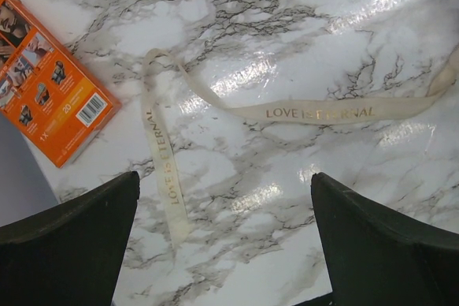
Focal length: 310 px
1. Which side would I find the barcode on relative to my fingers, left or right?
From what I can see, left.
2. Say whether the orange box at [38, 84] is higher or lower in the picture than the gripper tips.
The orange box at [38, 84] is higher in the picture.
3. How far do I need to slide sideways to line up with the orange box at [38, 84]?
My estimate is 20 centimeters to the left.
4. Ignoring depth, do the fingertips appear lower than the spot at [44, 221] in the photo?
Nope.
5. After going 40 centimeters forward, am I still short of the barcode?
nope
